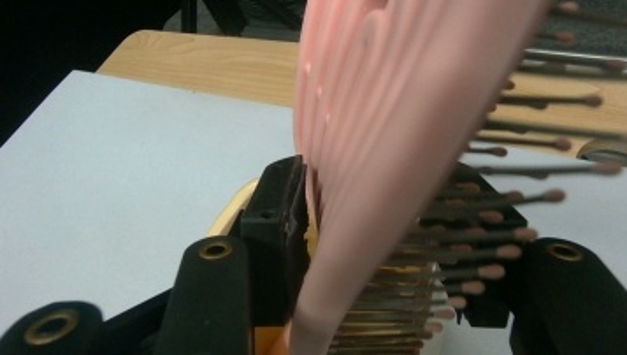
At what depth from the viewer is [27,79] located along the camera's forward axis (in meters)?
0.91

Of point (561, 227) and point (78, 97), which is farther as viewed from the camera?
point (78, 97)

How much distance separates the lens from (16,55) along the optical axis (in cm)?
88.1

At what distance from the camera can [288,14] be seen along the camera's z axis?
1323 millimetres

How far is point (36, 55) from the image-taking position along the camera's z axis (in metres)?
0.92

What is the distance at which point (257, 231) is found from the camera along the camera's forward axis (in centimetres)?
7.5

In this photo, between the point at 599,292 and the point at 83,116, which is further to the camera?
the point at 83,116

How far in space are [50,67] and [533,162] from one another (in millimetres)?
1098

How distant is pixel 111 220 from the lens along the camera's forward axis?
0.32 metres

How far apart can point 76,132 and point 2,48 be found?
2.227 ft

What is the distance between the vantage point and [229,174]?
30.5cm

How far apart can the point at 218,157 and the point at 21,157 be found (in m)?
0.23

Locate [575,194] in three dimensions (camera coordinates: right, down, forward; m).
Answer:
(0.155, 0.010, 0.219)

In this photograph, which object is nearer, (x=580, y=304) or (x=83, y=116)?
(x=580, y=304)

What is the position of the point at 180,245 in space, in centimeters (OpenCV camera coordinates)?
(-9.7, 4.9, 28.4)

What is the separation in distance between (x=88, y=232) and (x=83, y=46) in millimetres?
920

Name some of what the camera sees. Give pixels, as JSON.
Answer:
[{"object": "brush", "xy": [378, 134]}]

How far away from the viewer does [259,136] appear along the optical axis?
1.043 feet
